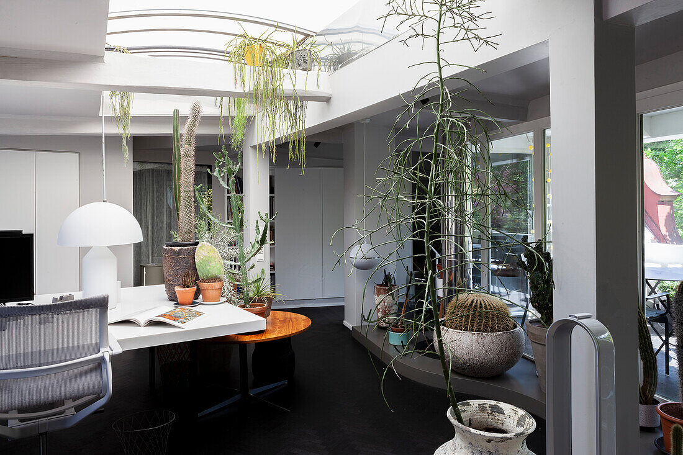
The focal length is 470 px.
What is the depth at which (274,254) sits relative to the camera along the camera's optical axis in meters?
7.43

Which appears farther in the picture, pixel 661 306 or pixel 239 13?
pixel 239 13

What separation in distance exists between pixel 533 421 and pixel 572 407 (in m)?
0.59

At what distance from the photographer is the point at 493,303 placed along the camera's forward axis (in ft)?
11.9

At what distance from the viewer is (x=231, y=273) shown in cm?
394

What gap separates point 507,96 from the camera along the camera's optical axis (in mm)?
4367

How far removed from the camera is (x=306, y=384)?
3910 millimetres

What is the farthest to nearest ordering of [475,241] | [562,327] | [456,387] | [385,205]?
[475,241] > [456,387] > [385,205] > [562,327]

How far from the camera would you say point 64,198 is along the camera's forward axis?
19.9 ft

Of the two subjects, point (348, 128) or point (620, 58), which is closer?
point (620, 58)

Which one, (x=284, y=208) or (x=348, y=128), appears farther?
(x=284, y=208)

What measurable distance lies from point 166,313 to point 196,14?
2551mm

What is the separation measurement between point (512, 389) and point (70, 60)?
394 cm

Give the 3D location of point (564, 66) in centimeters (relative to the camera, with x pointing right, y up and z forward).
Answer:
(93, 67, 196)

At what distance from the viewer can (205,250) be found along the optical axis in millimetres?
3348

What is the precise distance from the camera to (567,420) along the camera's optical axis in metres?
1.40

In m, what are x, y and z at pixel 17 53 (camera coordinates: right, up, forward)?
(-2.10, 1.13, 3.04)

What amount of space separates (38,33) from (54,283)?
4203 millimetres

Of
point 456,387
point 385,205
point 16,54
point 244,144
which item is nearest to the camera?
point 385,205

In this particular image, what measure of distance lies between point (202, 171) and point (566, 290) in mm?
7048

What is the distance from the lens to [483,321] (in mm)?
3562

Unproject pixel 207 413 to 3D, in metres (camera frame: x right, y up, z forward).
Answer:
(-0.94, -1.30, 3.29)

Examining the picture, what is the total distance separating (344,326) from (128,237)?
343 centimetres
